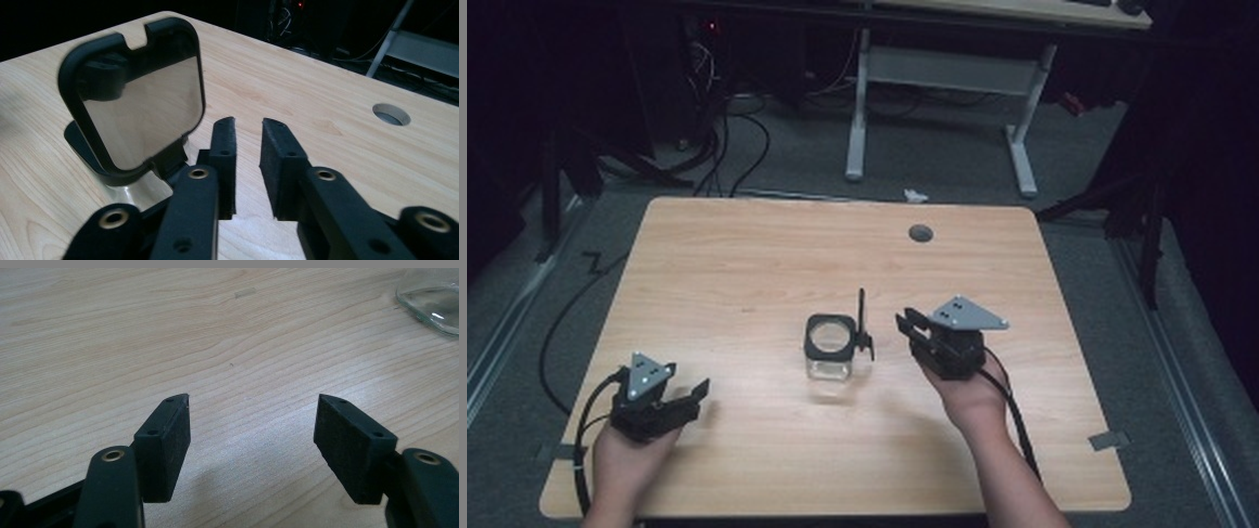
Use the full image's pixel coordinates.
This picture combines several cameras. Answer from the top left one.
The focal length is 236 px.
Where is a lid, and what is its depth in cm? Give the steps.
Pixel: (136, 103)
Endpoints: (75, 118), (202, 80)
Span in the image = sqrt((202 - 75)**2 + (118 - 80)**2) = 133 px
Real span ~ 7.4 cm
Distance = focal length * real span / span in the image = 236 * 7.4 / 133 = 13.1 cm
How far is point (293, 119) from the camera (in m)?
0.319
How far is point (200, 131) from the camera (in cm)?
29.5
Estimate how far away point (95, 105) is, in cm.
10.5
